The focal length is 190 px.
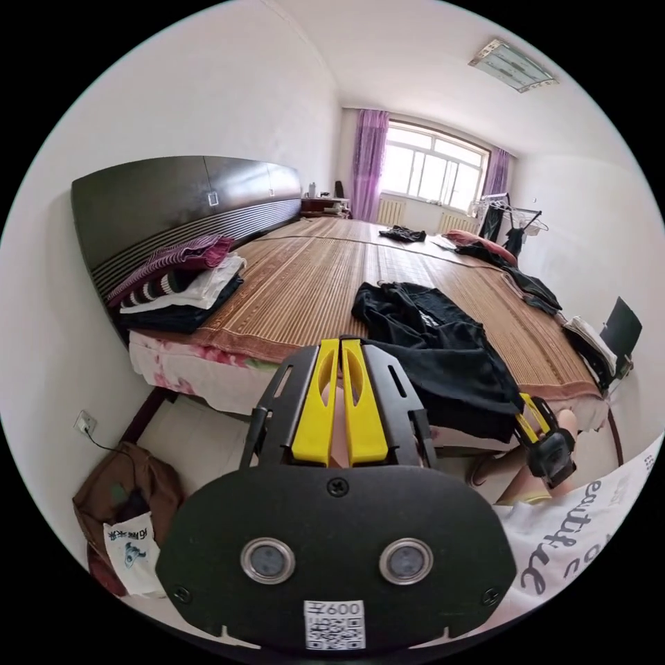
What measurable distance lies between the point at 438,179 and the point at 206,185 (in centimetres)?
563.4

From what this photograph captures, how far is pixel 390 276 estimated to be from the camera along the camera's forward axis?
3.139 feet

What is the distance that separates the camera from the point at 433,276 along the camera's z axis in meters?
1.030

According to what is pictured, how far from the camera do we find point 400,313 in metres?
0.676

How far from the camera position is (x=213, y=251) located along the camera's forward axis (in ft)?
1.870

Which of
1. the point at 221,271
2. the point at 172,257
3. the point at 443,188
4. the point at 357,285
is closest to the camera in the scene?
the point at 172,257

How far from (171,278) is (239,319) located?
254 millimetres

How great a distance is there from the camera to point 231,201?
109.1 cm

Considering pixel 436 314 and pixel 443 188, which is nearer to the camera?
pixel 436 314

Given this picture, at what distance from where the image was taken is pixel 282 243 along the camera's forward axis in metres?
1.267

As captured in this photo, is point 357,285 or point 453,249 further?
point 453,249

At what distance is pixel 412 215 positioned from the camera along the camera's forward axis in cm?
440.3

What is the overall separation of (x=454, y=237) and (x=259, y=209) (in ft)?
6.917

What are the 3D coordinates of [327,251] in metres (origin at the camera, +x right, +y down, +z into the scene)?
(-0.049, -0.544, 1.148)

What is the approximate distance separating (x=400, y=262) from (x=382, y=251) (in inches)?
8.44

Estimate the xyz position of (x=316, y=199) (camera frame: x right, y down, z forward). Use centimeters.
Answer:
(-28.8, -212.7, 252.0)

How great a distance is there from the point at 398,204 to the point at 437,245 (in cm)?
384.6

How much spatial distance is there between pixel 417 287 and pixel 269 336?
69.3 centimetres

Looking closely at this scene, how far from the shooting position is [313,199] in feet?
8.212

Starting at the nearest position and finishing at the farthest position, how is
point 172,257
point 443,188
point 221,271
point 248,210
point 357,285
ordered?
point 172,257
point 221,271
point 357,285
point 248,210
point 443,188

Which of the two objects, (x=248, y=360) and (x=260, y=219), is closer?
(x=248, y=360)

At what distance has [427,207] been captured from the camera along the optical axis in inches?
165.06

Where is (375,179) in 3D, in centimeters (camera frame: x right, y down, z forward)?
(101.3, -409.1, 397.4)
